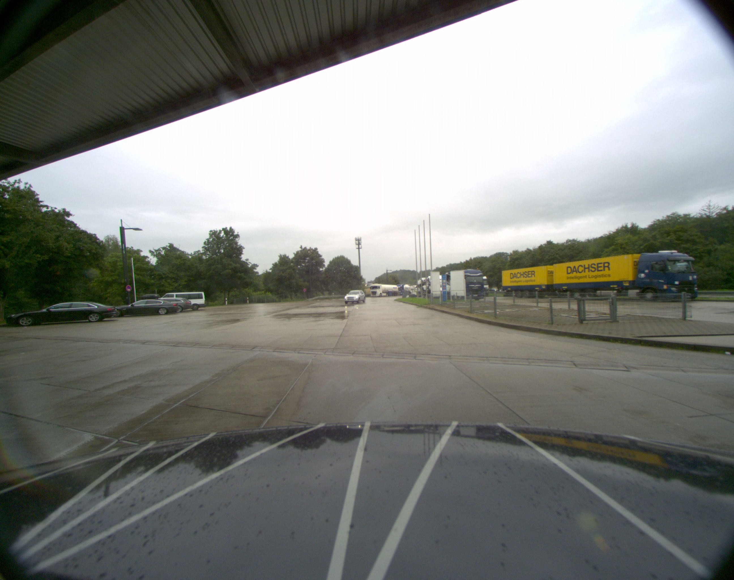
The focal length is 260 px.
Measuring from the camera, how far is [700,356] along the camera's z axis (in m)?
5.47

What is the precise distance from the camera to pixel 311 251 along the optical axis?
63496 mm

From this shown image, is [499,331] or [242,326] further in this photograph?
[242,326]

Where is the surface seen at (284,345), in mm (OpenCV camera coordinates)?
(-2675, 1663, 8171)

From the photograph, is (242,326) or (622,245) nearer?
(242,326)

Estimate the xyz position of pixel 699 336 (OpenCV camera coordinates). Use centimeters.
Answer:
(890, 116, 694)

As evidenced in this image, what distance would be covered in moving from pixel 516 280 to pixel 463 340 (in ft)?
106

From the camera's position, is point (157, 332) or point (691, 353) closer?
point (691, 353)

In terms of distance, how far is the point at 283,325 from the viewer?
13.2 metres

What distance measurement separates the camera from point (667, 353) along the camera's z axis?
19.2 feet

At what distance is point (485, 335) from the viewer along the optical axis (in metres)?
8.99

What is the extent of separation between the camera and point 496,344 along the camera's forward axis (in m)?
7.46

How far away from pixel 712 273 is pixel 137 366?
51.2m

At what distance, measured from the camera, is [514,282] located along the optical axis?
117 feet

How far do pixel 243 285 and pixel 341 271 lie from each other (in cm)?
2719

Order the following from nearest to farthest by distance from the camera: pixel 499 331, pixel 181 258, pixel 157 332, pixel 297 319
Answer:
pixel 499 331, pixel 157 332, pixel 297 319, pixel 181 258

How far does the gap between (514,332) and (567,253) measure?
49.5 metres

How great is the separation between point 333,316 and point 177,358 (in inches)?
414

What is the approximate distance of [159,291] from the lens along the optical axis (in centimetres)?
3813

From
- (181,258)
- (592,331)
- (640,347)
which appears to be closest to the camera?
(640,347)

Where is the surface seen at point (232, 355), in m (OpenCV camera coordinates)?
(-3.79, 1.75, 7.17)

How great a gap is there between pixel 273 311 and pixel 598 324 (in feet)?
71.8

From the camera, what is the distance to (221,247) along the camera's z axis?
1659 inches
